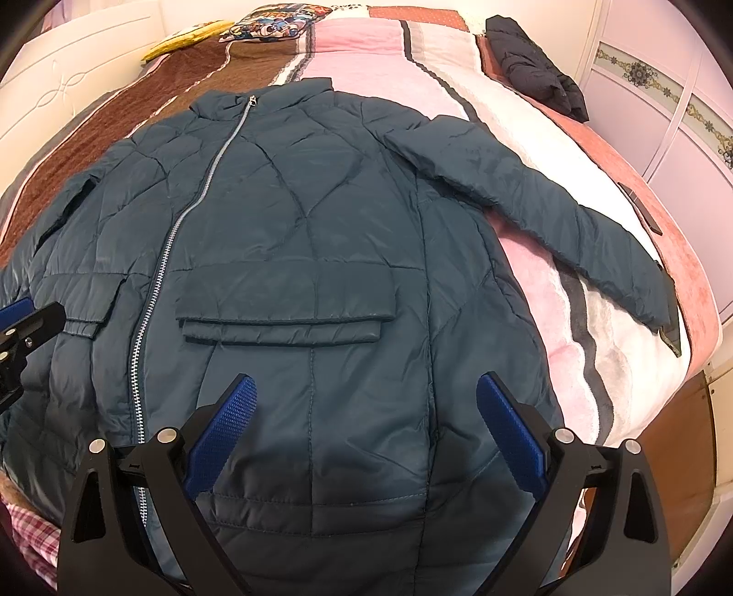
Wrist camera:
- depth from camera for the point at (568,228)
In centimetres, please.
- That's 21.4 cm.
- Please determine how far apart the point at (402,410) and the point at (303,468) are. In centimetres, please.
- It comes to 5.6 cm.
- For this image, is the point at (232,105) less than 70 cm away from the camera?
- yes
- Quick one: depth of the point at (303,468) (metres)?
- Maybe 0.115 m.
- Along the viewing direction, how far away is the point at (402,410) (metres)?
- Maybe 0.132 m.
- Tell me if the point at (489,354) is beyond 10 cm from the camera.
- yes
